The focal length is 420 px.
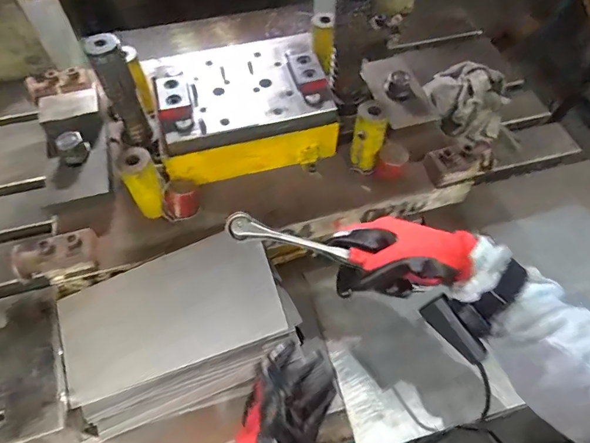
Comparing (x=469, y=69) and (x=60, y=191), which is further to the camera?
(x=469, y=69)

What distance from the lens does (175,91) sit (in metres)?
0.554

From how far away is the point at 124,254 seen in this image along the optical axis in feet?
1.771

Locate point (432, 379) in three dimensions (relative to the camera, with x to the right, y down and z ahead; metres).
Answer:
(0.186, 0.213, 0.566)

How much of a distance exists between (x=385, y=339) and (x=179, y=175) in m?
0.364

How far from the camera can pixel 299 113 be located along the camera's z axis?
0.551 metres

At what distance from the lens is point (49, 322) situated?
489 millimetres

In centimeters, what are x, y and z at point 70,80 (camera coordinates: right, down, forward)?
(-35.1, -22.0, 65.5)

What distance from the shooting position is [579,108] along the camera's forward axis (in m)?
2.043

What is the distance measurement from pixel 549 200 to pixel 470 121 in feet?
0.704

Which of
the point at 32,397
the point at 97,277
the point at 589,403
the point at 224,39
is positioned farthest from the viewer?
the point at 224,39

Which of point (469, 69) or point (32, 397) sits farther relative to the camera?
point (469, 69)

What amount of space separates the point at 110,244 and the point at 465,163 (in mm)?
482

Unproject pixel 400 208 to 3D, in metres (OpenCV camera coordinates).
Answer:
(0.149, -0.018, 0.594)

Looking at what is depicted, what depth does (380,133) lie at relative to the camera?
0.554 metres

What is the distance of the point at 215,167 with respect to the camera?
1.848 feet

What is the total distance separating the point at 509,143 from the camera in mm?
800

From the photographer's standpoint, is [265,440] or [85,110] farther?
[85,110]

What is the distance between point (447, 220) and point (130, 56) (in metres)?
0.551

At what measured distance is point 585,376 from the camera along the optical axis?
0.348 m

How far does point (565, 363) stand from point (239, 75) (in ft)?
1.649

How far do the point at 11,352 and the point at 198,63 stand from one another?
17.10 inches

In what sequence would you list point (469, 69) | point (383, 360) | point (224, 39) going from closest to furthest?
point (383, 360) < point (469, 69) < point (224, 39)
